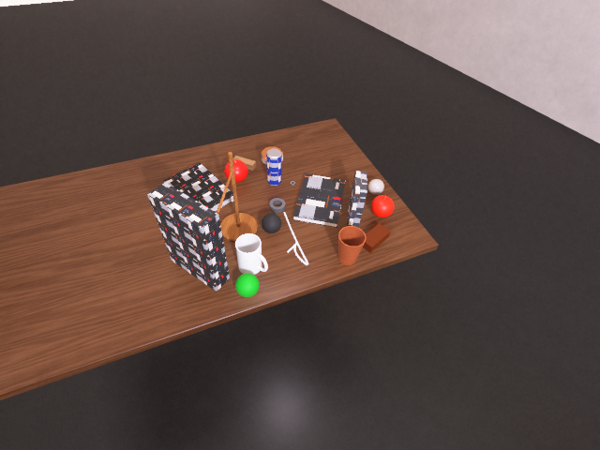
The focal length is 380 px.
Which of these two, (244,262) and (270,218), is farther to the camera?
(270,218)

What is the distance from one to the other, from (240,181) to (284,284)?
0.451 meters

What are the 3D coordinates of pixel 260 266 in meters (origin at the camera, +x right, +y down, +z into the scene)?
(-0.117, 0.123, 1.103)

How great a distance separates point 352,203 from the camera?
1166mm

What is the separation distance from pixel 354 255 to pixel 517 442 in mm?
1108

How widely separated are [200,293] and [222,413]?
0.715 metres

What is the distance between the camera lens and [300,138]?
157.0 centimetres

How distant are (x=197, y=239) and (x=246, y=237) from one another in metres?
0.197

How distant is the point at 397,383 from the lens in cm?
161.6

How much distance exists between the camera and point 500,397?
1.600m

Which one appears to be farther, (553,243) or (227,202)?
(553,243)

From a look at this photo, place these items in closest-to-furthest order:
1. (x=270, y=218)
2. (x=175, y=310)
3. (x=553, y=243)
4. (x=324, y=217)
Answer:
(x=175, y=310) → (x=270, y=218) → (x=324, y=217) → (x=553, y=243)

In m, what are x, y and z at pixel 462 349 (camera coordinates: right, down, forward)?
(0.751, 0.574, 1.732)

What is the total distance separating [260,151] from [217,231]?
0.653m

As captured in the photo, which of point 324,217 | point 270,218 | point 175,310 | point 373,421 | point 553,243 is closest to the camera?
point 175,310

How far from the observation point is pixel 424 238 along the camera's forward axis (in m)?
1.240

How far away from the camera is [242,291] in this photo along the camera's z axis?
102.6 cm

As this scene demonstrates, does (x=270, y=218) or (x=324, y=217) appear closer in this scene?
(x=270, y=218)

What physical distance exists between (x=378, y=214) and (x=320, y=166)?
0.331m

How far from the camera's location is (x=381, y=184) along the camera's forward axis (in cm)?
132.8

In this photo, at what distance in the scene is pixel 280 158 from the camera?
129.2 centimetres

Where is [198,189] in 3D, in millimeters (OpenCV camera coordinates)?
(-355, -123, 1310)

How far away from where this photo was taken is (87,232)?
1.193m
